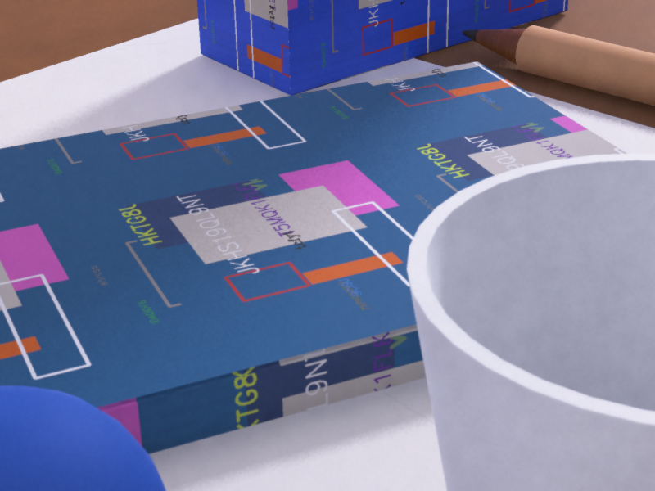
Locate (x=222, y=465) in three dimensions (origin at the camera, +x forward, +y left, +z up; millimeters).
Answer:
(290, 24, -49)

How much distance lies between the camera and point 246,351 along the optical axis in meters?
0.303

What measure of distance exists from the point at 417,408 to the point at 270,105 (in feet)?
0.528

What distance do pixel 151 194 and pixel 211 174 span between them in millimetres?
21

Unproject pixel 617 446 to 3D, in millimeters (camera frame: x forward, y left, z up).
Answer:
(173, -39, -27)

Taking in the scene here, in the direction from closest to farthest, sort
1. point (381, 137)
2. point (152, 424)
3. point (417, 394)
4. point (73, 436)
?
point (73, 436)
point (152, 424)
point (417, 394)
point (381, 137)

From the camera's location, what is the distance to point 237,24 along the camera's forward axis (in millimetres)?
499

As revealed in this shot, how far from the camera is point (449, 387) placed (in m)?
0.195

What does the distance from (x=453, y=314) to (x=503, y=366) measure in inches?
1.78

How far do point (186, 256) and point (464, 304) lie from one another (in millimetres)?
130

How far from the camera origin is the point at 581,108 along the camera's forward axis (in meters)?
0.470

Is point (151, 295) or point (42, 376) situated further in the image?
point (151, 295)

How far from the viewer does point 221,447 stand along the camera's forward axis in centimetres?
29.6

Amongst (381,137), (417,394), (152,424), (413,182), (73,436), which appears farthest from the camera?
(381,137)

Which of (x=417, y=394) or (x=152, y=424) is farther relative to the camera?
(x=417, y=394)

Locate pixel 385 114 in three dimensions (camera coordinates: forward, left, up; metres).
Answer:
(0.428, -0.019, 0.043)

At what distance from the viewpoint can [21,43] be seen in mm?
547

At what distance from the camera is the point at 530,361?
247 mm

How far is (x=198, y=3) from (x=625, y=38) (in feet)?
0.581

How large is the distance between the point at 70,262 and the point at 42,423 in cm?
13.6

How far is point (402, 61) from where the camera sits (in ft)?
1.695

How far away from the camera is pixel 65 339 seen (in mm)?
309
